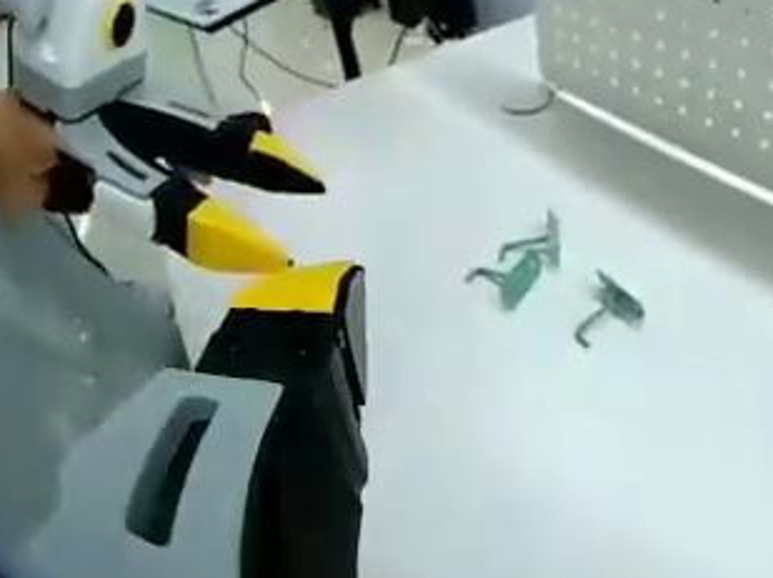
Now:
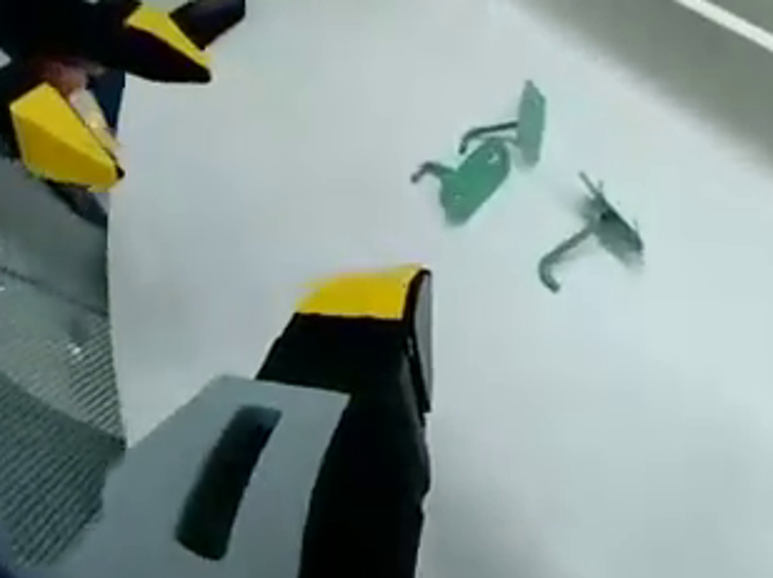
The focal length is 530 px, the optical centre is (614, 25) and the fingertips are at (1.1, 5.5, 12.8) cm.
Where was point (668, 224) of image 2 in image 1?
[664, 304]
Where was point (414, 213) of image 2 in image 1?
[470, 305]
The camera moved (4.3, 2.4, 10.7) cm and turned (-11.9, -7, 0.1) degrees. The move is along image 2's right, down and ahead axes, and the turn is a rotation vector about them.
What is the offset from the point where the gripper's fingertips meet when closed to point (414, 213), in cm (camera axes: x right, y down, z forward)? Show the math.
Match in image 1: (470, 305)
Lens distortion: large, but it has little effect on this depth
Corrected for the turn = (470, 305) rotated by (11.9, 7, -0.1) degrees = (547, 172)
Parallax in x = 547 - 414 = 133 px
Pixels from centre = 547 - 614 = -67 px
Depth = (focal length * move right - pixels from centre * move ahead) / parallax = (530 * 4.3 - (-67) * 10.7) / 133 = (2279 - (-716.9)) / 133 = 2995.9 / 133 = 22.5 cm
Right of the camera: about -9.4 cm
Down from the camera: about 8.9 cm
Offset = (right, down, depth) - fingertips = (-9.4, 8.9, 22.5) - (1.1, 5.5, 12.8) = (-10.5, 3.4, 9.7) cm
Between the fingers? no
